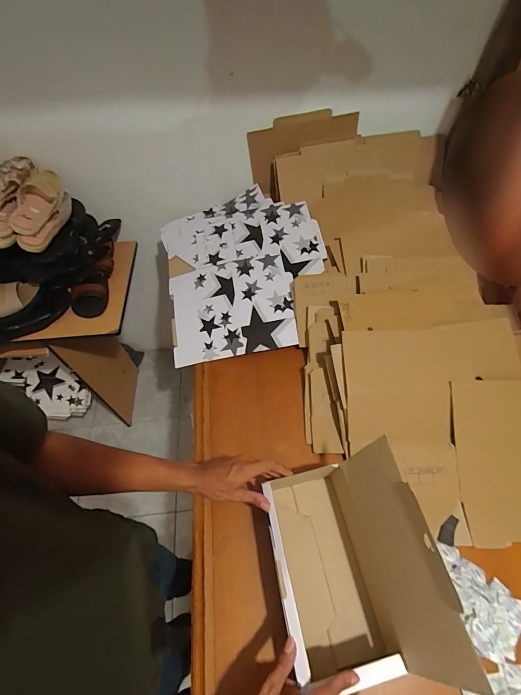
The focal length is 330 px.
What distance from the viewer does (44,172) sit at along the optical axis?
940mm

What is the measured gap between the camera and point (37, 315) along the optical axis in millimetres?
928

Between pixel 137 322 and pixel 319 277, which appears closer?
pixel 319 277

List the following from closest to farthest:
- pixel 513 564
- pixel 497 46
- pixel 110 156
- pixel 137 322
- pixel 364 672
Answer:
pixel 364 672
pixel 513 564
pixel 497 46
pixel 110 156
pixel 137 322

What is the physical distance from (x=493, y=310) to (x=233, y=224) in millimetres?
733

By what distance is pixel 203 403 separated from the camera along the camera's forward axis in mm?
769

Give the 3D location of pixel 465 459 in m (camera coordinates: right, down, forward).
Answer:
(0.411, 0.226, 0.656)

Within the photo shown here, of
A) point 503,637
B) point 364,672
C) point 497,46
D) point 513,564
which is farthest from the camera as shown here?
point 497,46

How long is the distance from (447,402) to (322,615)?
1.511ft

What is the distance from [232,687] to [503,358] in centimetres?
78.1

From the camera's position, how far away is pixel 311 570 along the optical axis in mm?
599

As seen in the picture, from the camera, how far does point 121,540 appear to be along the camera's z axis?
403mm

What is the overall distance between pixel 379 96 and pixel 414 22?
17.1cm

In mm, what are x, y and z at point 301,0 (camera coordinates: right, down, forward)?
(89, -763, 719)

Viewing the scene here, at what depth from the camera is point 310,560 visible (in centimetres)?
60.8

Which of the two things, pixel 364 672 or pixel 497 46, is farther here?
pixel 497 46

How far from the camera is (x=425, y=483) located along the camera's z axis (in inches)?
25.54

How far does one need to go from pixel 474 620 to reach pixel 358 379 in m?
0.43

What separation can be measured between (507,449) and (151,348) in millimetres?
1569

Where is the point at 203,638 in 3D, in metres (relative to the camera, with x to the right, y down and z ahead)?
(-0.094, 0.482, 0.542)

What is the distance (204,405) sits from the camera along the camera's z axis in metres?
0.77

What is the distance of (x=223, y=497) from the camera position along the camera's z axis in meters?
0.53

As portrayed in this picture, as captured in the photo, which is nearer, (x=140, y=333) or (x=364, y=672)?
(x=364, y=672)
